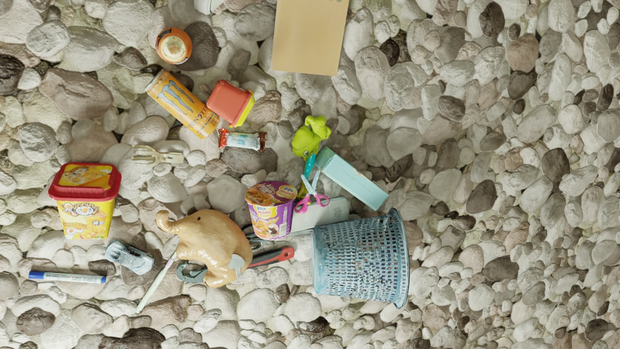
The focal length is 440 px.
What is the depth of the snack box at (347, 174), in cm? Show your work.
Edges: (317, 154), (382, 204)
True span ≈ 18.5 cm
Apparent span = √((382 − 317)² + (204 − 154)²) = 82 px
Distance = focal length × true span / apparent span = 440 × 18.5 / 82 = 99.3 cm
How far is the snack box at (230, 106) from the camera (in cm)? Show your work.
Edges: (211, 92), (249, 113)
True span ≈ 8.4 cm
Apparent span = √((249 − 211)² + (113 − 92)²) = 43 px
Distance = focal length × true span / apparent span = 440 × 8.4 / 43 = 86.0 cm
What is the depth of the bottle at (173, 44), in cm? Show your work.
Edges: (173, 27), (173, 64)
True span ≈ 6.6 cm
Apparent span = 64 − 27 = 37 px
Distance = focal length × true span / apparent span = 440 × 6.6 / 37 = 78.5 cm
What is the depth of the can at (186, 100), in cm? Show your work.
Edges: (153, 78), (213, 130)
True span ≈ 15.6 cm
Apparent span = √((213 − 153)² + (130 − 78)²) = 79 px
Distance = focal length × true span / apparent span = 440 × 15.6 / 79 = 86.9 cm
